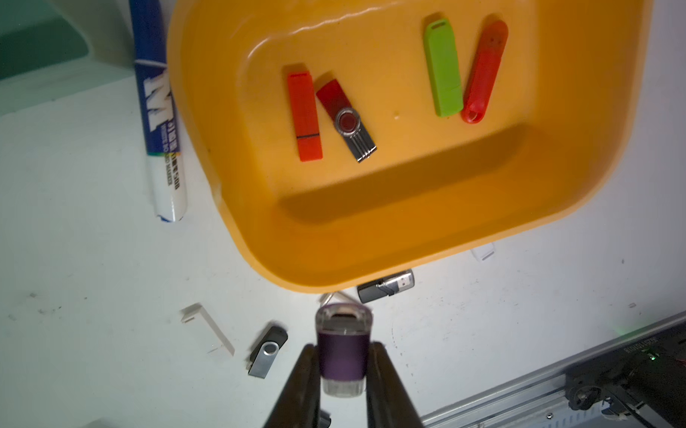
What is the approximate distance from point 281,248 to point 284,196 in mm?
44

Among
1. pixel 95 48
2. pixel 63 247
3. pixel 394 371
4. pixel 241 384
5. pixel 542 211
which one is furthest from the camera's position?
pixel 241 384

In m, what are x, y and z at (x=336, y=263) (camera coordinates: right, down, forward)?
(-0.004, 0.032, 0.174)

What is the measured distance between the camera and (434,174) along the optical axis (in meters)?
0.206

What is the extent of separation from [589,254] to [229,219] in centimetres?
34.3

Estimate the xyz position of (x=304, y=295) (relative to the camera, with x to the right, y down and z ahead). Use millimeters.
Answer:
(-35, 71, 235)

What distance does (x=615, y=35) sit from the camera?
14.5cm

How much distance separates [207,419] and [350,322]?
29.3 centimetres

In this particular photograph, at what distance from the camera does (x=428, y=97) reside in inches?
7.28

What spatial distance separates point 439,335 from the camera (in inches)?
10.73

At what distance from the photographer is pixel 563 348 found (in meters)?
0.306

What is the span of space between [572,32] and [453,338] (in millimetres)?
270

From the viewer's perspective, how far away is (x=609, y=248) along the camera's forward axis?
25.9 cm

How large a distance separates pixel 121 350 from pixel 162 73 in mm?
227

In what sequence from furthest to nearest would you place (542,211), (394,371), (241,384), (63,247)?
1. (241,384)
2. (63,247)
3. (542,211)
4. (394,371)

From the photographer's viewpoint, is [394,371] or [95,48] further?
[95,48]

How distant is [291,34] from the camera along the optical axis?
0.534 ft

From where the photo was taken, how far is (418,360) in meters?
0.281

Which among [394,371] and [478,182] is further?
[478,182]

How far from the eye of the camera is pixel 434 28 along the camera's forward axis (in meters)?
0.167

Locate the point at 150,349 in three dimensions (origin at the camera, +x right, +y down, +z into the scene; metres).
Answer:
(-0.175, 0.115, 0.232)

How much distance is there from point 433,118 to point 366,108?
2.08 inches

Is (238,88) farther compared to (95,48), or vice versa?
(238,88)
